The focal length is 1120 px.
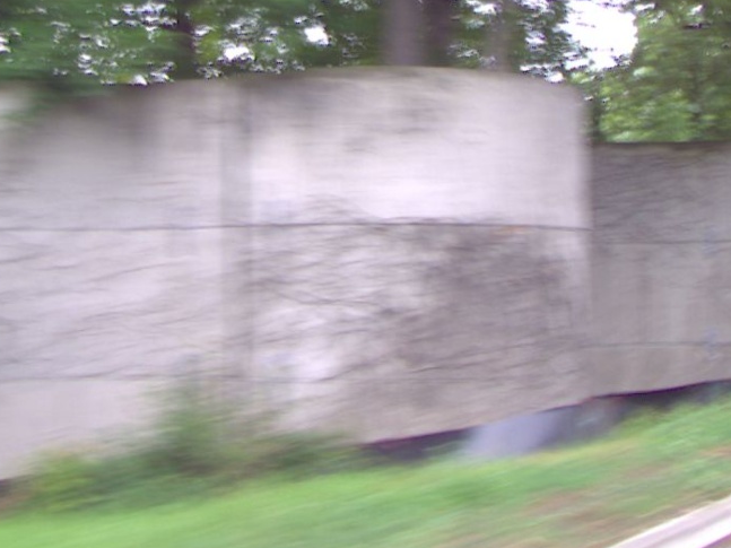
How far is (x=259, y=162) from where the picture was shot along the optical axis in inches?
446

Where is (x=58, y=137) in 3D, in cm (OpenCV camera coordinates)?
(-323, -138, 1141)

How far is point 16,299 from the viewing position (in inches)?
440

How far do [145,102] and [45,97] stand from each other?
1.04 metres

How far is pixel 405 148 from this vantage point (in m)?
11.2

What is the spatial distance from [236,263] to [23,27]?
3.37 metres

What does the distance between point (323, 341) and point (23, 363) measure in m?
3.09

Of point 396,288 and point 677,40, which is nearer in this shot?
point 396,288

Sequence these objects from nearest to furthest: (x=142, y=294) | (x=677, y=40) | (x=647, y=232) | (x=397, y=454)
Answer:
(x=397, y=454)
(x=142, y=294)
(x=647, y=232)
(x=677, y=40)

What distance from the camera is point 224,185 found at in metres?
11.5

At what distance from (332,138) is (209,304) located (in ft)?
6.80

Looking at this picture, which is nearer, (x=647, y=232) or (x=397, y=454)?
(x=397, y=454)

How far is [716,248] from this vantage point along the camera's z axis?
58.9 feet

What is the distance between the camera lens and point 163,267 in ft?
38.1

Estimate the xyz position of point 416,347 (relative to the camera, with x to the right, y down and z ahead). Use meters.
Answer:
(0.46, 0.69, 11.23)

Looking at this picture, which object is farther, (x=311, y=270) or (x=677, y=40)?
(x=677, y=40)

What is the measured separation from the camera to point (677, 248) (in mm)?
18001

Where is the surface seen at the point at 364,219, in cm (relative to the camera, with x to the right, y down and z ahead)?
(-4, -51, 1118)

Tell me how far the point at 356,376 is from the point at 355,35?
610 centimetres

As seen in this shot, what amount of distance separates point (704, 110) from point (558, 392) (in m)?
16.6

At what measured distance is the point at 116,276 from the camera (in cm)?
1156

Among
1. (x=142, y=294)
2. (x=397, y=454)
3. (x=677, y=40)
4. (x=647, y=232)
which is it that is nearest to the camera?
(x=397, y=454)

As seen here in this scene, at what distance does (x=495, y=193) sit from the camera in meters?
11.6
